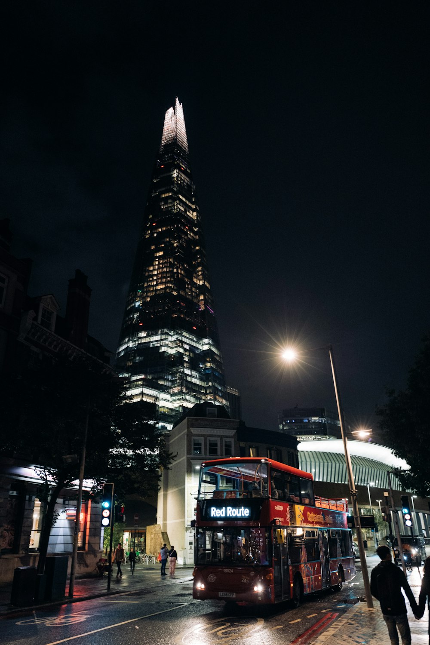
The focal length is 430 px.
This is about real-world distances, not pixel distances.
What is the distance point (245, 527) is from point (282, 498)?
5.97 ft

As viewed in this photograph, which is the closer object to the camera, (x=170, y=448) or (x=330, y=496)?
(x=170, y=448)

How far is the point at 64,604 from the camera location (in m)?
16.7

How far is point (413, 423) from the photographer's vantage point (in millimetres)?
27828

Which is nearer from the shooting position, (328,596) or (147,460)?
(328,596)

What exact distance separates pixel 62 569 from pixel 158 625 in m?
7.53

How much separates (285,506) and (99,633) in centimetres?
690

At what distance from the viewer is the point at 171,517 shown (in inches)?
2158

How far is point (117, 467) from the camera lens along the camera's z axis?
2605 centimetres

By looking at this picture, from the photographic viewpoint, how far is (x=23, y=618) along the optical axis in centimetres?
1348

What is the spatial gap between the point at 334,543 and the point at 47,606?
1230 centimetres

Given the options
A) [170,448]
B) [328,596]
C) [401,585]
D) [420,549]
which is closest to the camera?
[401,585]

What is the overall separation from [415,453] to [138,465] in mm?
17758

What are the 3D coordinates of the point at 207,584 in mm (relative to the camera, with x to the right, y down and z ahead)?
(-228, 8424, 13977)

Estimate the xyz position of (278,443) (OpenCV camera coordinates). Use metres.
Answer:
(8.68, 16.39, 59.09)

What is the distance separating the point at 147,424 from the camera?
27.1 meters

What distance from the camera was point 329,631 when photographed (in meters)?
10.8

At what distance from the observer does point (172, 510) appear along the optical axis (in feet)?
180

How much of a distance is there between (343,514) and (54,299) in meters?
24.0

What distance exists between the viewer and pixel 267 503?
45.8ft

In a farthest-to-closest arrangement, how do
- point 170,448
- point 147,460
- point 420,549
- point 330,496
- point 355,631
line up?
point 330,496 → point 170,448 → point 420,549 → point 147,460 → point 355,631

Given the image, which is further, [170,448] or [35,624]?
[170,448]

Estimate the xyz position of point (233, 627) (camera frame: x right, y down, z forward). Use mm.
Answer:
(507, 8271, 11789)
